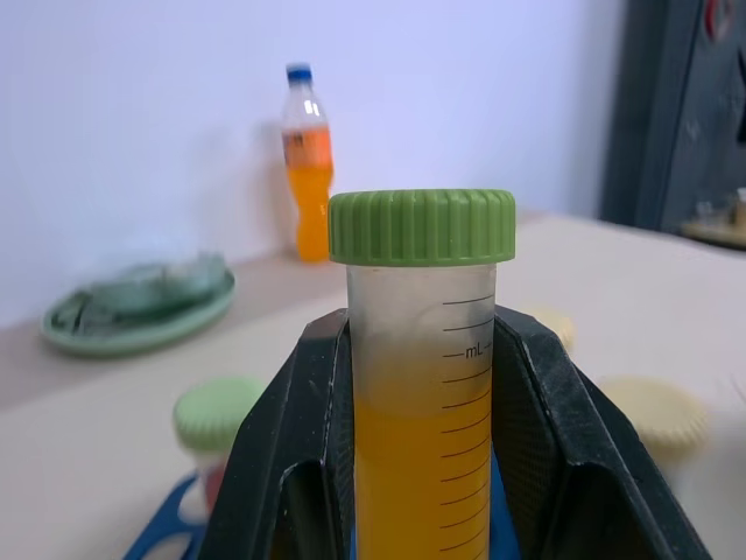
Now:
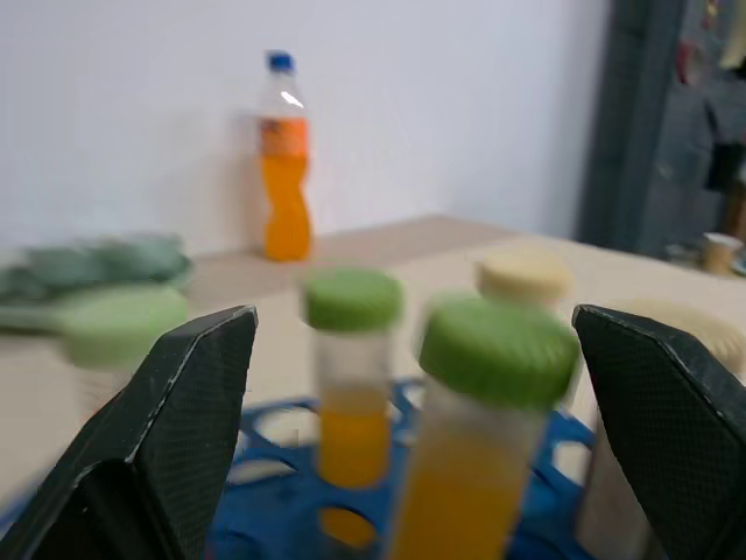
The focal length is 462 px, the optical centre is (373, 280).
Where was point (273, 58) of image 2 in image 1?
[294, 73]
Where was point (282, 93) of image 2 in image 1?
[304, 103]
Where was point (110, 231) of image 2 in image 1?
[156, 249]
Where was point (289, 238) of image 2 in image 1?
[319, 241]
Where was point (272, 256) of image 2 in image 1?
[304, 259]
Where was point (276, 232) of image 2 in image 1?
[307, 237]
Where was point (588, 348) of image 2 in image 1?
on the gripper
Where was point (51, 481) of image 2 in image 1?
on the gripper
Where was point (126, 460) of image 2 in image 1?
on the gripper
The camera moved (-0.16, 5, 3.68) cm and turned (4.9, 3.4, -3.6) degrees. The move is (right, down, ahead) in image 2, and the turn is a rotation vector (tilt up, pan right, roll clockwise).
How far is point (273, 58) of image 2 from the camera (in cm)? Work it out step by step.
Match in image 1: (294, 73)
Lens distortion: small
Without the rotation = (294, 73) rotated by (-4.9, -3.4, 3.6) degrees = (280, 112)
Parallax in y = 112 - 58 = 54 px
Pixels from centre = 112 - 280 = -168 px
Depth = (focal length × move down - pixels from centre × move ahead) / parallax = (462 × 5 - (-168) × 3.68) / 54 = (2310 - (-618.24)) / 54 = 2928.24 / 54 = 54.2 cm
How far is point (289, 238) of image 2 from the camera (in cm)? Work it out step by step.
Match in image 1: (319, 241)
Lens distortion: small
Without the rotation = (319, 241) rotated by (-4.9, -3.4, 3.6) degrees = (293, 276)
Parallax in y = 276 - 238 = 38 px
Pixels from centre = 276 - 280 = -4 px
Depth = (focal length × move down - pixels from centre × move ahead) / parallax = (462 × 5 - (-4) × 3.68) / 38 = (2310 - (-14.72)) / 38 = 2324.72 / 38 = 61.2 cm
